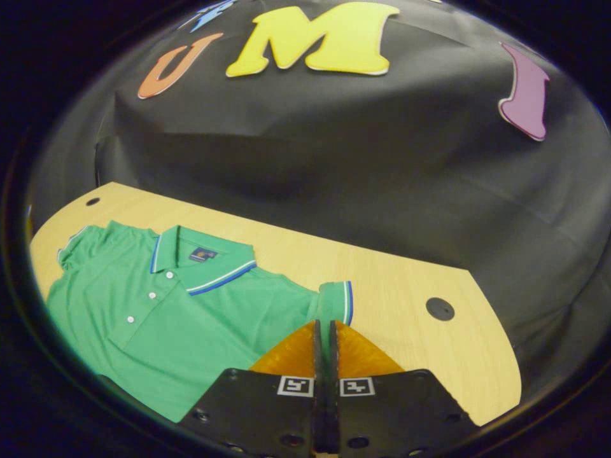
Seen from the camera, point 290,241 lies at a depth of 36 cm.
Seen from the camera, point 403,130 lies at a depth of 27 cm.
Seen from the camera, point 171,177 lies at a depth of 47 cm.
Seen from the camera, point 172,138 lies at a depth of 40 cm.
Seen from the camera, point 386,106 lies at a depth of 26 cm.
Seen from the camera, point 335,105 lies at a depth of 28 cm.
